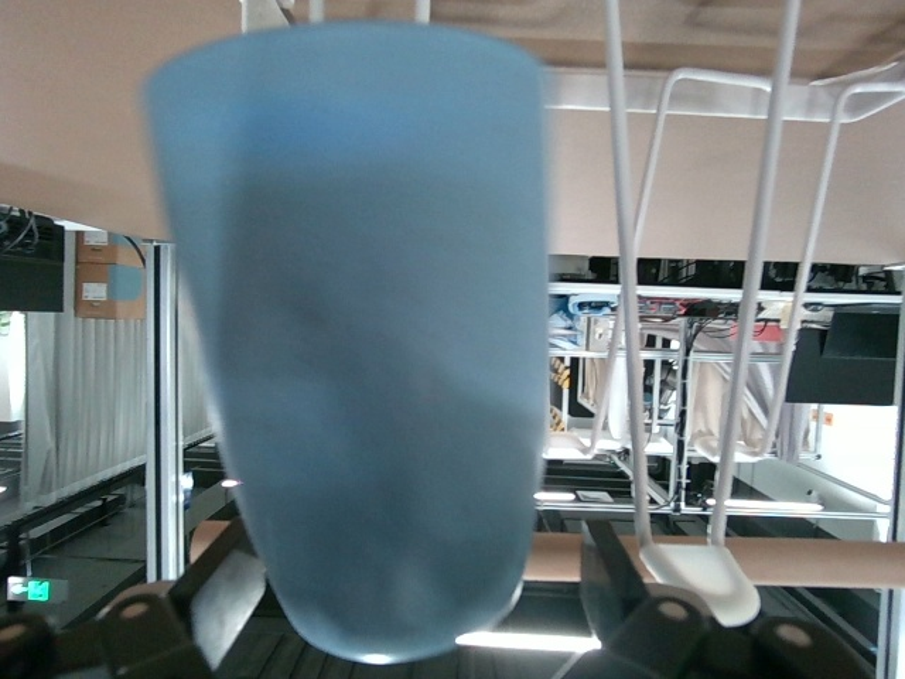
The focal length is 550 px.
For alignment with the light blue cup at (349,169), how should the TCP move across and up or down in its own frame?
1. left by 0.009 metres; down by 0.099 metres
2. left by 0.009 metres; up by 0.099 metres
2
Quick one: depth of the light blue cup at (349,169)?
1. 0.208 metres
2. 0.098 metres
2
